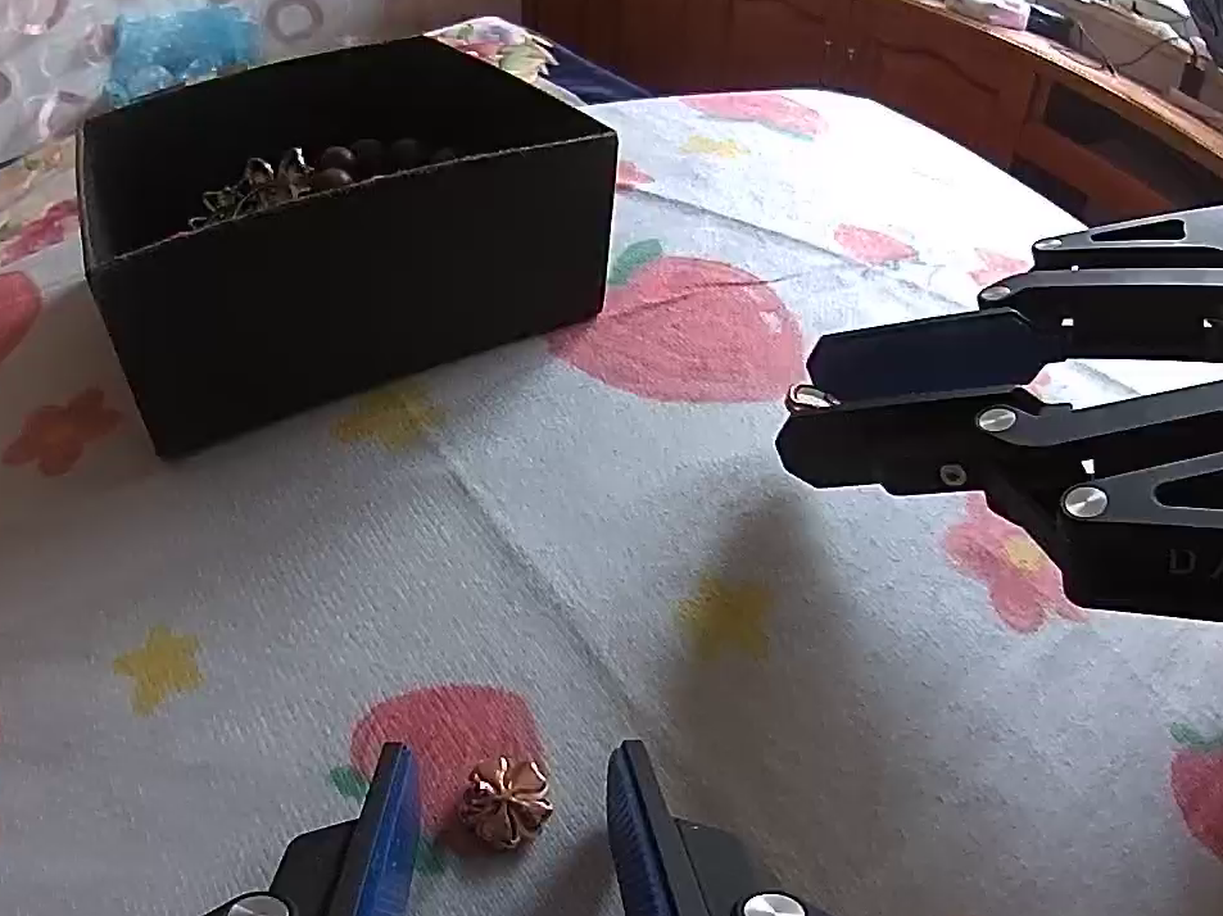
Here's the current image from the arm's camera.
<question>Find the true width of the small rose-gold flower earring. (Unit: m) Answer in a sentence.</question>
<answer>The small rose-gold flower earring measures 0.015 m across.</answer>
<question>What's the camera's distance to the pale cloth (m)? Answer in a sentence.</question>
<answer>The range from the camera to the pale cloth is 0.154 m.</answer>
<question>Who is nearer to the camera, the open black box or the wooden cabinet? Answer in a sentence.</question>
<answer>Between the wooden cabinet and the open black box, the nearer to the camera turns out to be the open black box.</answer>
